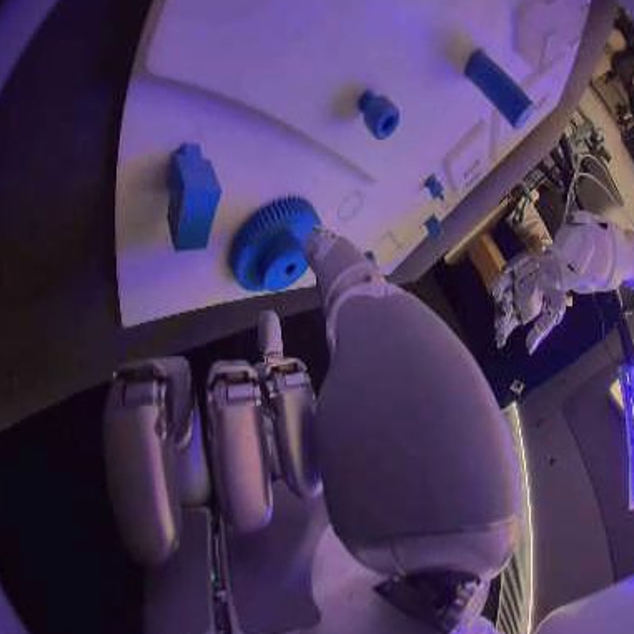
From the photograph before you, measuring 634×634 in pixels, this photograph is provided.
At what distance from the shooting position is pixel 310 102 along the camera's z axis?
7.3 centimetres

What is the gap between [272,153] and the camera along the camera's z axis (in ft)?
0.294

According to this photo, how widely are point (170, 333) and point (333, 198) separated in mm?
140

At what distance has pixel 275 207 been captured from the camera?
0.374 ft

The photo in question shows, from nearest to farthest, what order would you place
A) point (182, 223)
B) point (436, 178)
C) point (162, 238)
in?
point (182, 223) → point (162, 238) → point (436, 178)

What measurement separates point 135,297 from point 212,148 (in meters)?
0.078

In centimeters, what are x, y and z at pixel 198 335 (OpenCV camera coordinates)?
(-10.1, 1.1, 17.8)

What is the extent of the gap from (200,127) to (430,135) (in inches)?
5.73

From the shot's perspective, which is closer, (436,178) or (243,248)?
(243,248)

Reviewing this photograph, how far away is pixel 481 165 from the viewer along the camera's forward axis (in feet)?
0.664

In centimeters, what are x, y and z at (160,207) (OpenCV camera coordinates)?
(-6.5, -3.7, 7.8)

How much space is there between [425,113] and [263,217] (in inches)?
4.27

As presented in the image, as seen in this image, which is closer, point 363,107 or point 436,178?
point 363,107

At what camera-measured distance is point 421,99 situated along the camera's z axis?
9.4 centimetres

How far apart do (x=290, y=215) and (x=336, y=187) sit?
0.039 meters

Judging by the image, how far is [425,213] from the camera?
0.841ft

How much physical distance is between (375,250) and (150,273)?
0.227m

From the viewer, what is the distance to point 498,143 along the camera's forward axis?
17.8cm

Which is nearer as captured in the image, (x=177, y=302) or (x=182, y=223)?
(x=182, y=223)

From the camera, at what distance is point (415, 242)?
1.078 feet

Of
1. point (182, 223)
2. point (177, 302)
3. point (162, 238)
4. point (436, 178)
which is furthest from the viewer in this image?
point (436, 178)

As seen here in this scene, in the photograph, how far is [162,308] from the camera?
123 millimetres

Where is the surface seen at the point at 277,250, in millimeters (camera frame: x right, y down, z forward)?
(-22, -29, 119)
